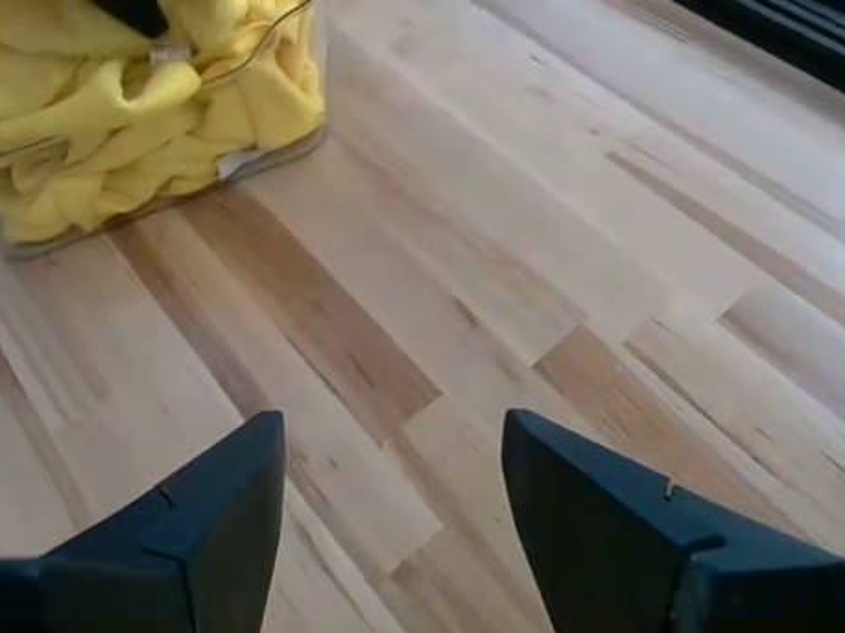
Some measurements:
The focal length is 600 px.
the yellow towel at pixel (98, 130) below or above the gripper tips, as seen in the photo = above
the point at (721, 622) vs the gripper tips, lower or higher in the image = lower
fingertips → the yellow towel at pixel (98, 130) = 27 cm
